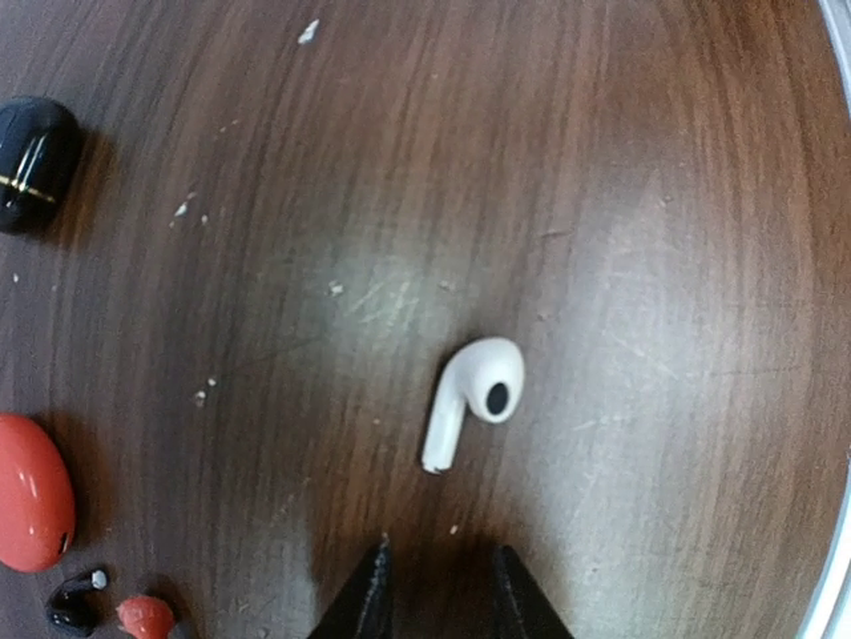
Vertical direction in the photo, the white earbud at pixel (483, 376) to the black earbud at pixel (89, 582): down.
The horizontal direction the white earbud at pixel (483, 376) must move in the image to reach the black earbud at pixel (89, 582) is left.
